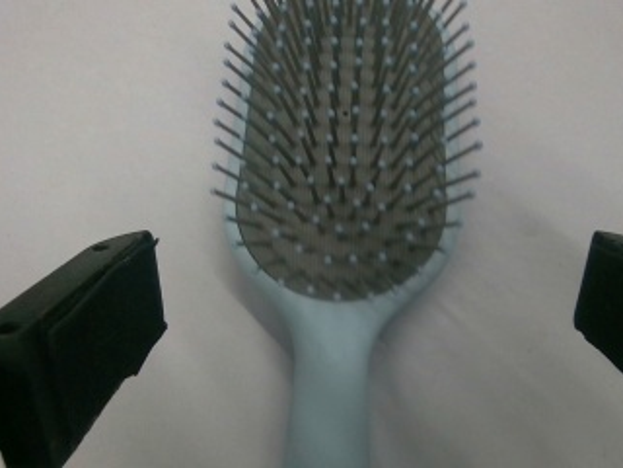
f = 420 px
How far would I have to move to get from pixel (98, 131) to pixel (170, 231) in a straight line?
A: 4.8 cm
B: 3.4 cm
A
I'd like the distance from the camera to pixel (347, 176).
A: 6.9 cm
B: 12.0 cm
B
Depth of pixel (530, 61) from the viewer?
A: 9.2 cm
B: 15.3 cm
B
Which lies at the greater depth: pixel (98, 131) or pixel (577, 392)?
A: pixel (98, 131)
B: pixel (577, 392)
A
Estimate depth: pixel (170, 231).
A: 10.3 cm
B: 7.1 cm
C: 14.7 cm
C
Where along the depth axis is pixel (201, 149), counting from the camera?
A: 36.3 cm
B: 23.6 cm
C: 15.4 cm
C
